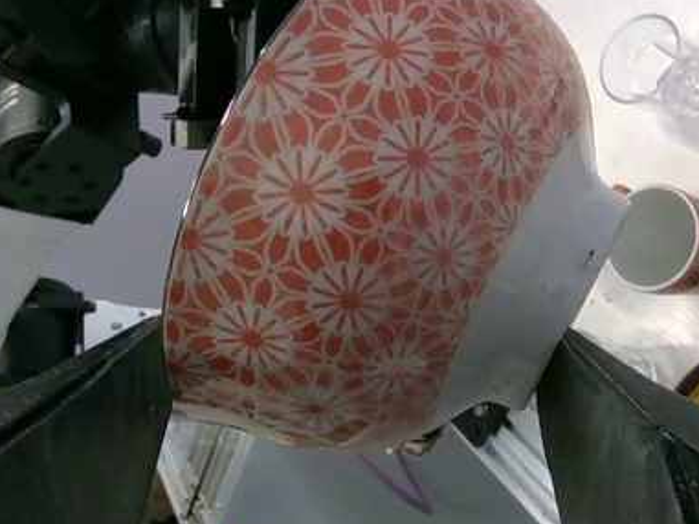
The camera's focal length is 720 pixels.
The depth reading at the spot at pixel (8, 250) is 0.385 m.
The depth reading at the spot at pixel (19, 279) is 0.407 m.
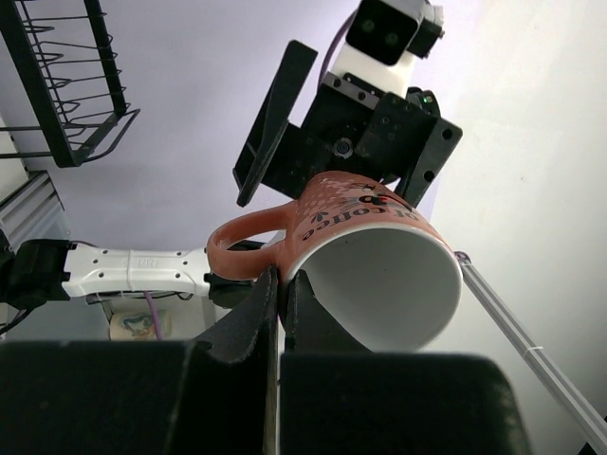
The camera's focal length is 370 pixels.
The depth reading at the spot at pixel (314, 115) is 0.278 m.
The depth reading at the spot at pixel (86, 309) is 0.852 m.
